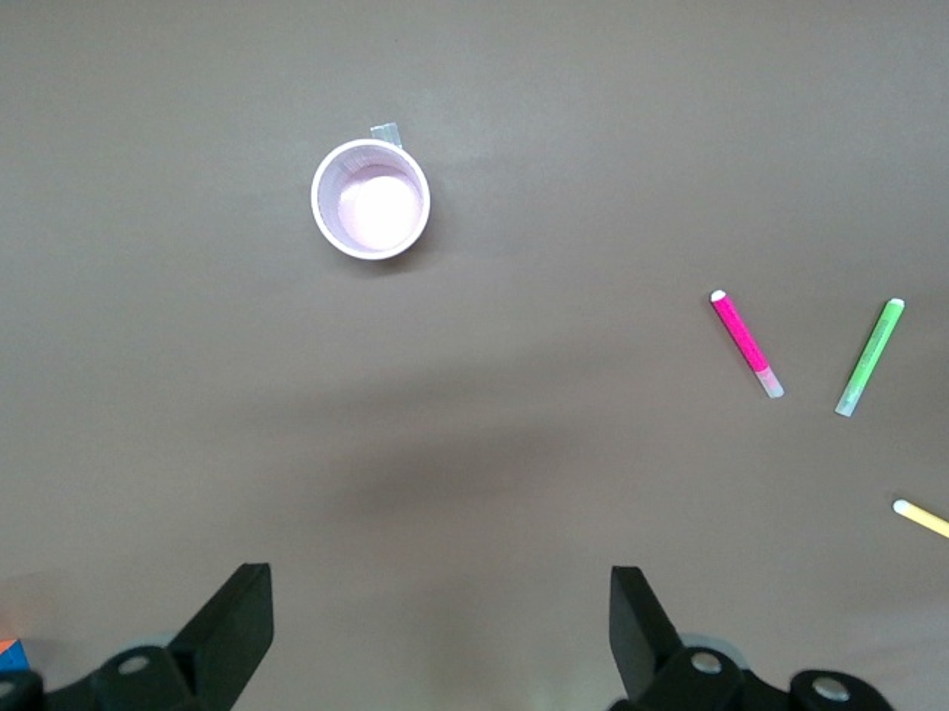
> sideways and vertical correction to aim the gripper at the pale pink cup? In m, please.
0.088 metres to the left, then 0.178 metres up
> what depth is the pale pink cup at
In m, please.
0.525 metres
